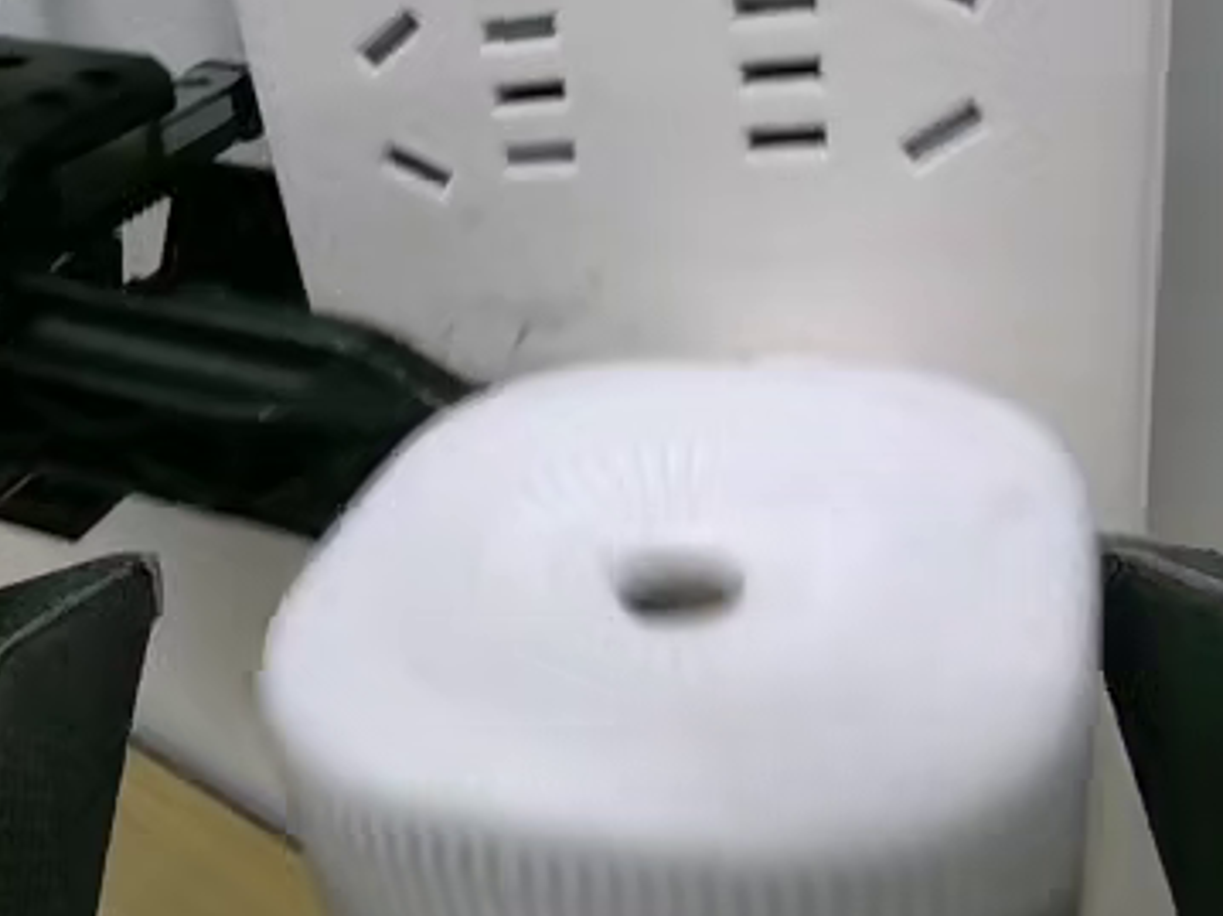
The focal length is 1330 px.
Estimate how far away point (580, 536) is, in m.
0.10
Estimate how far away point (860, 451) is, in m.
0.11
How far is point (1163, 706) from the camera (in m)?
0.09
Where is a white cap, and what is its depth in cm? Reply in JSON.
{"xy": [683, 682], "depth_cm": 8.7}
